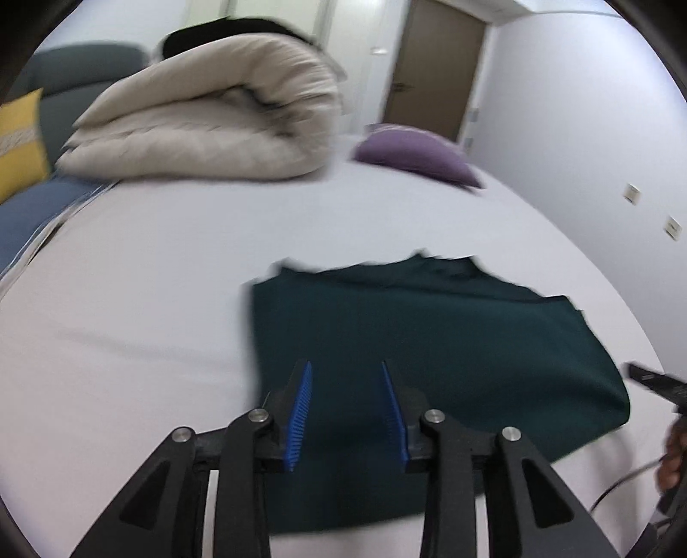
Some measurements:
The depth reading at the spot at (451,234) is 459 mm.
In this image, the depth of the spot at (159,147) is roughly 420 mm.
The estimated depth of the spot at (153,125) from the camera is 420 mm.
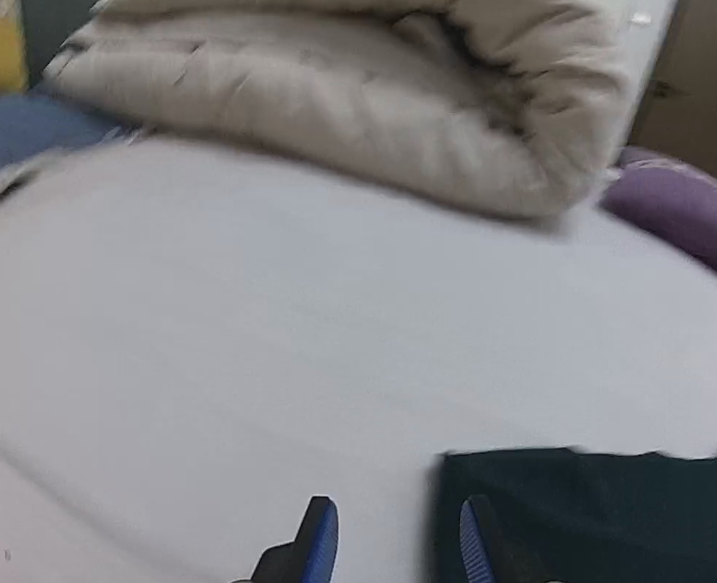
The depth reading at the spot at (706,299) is 463 mm.
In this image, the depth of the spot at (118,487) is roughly 157 mm.
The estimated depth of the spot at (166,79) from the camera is 544 mm.
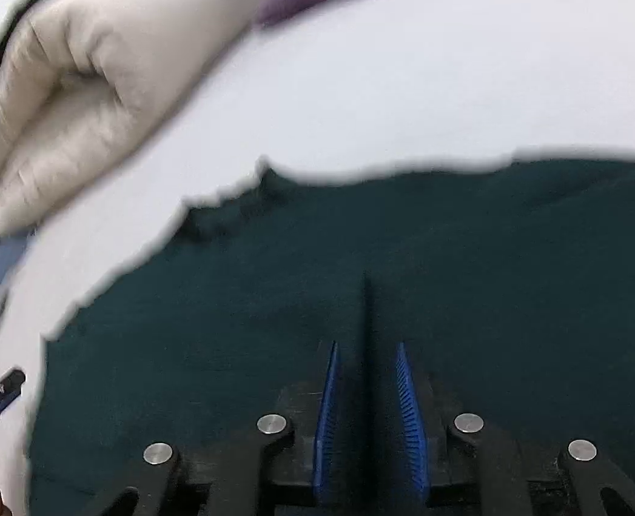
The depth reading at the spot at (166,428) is 191 mm.
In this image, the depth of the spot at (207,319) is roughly 230 mm.
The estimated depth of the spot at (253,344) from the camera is 199 mm.
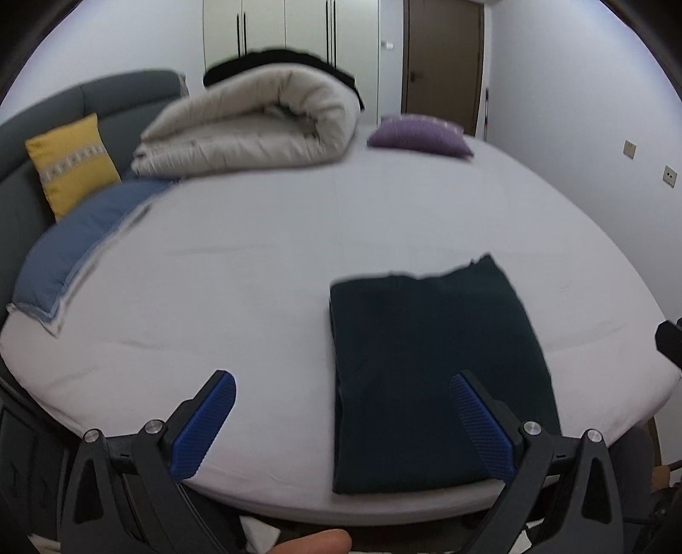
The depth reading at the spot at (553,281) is 351 mm.
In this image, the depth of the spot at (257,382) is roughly 256 mm.
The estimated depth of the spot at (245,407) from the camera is 235 mm.
